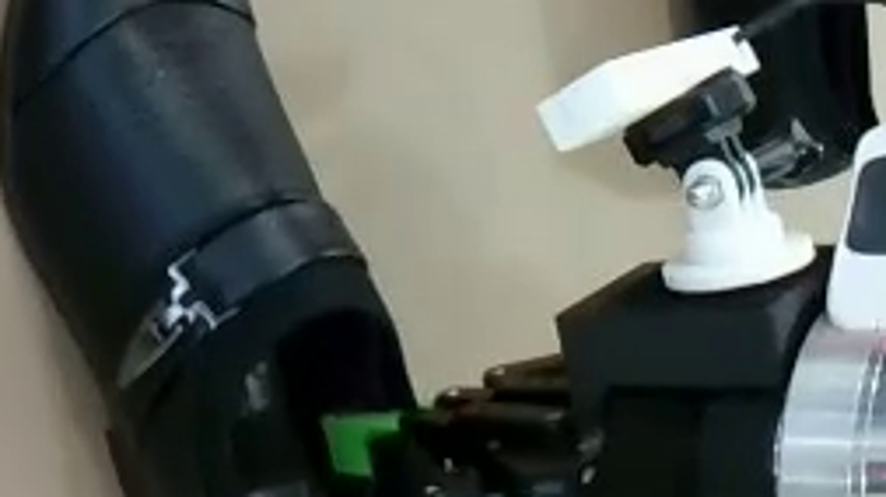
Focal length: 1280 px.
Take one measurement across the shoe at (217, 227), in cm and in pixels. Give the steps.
Physical size ≈ 9.4 cm
Endpoints: (50, 297), (316, 187)
Apparent size = sqrt((316 - 50)^2 + (297 - 187)^2) = 288 px
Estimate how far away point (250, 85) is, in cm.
40.7
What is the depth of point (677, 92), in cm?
31.1
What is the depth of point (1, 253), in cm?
41.0
